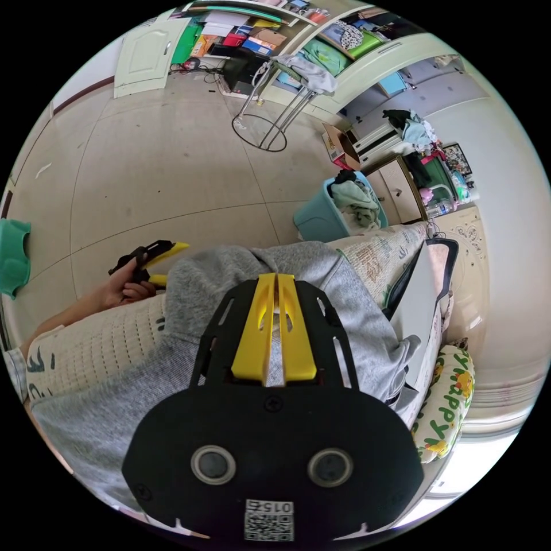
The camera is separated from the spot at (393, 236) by 0.484 m.
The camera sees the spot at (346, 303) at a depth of 0.233 m.
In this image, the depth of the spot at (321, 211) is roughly 0.699 m.
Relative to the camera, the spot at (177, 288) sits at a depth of 0.154 m.
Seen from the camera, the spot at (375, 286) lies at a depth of 0.324 m.
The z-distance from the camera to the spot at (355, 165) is 1.204 m.
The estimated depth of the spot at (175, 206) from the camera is 0.597 m.
